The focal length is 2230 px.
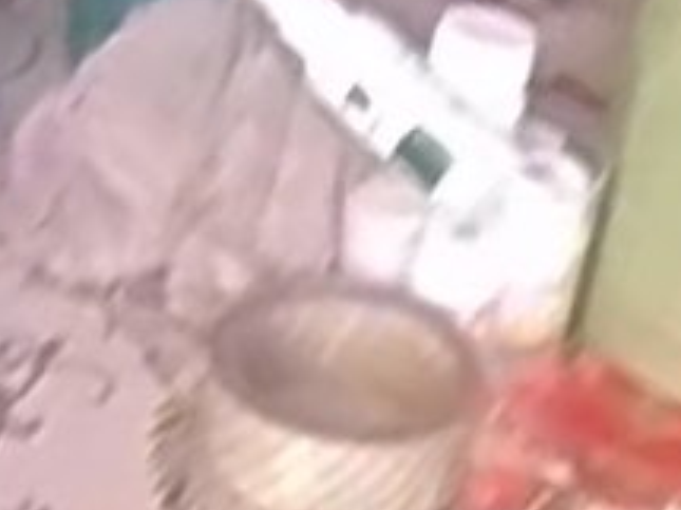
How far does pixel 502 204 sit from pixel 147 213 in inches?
4.98

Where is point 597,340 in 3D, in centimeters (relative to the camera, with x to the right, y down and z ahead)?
(9.4, 3.1, 82.1)

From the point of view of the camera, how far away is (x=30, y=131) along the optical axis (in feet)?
2.823

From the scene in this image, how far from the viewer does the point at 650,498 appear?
0.753 metres

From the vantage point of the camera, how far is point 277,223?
0.784 m

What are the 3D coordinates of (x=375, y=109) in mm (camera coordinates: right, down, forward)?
(12, -50, 757)

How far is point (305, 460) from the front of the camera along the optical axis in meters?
0.723

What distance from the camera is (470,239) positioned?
2.530ft

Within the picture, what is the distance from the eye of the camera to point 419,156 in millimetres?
766

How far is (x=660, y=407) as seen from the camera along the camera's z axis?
80.0 cm

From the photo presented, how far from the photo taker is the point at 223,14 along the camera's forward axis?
2.715 feet

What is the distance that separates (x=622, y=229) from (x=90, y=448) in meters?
0.206

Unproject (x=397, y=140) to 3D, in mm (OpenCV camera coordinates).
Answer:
(19, -39, 763)

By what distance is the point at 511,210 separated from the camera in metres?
0.773
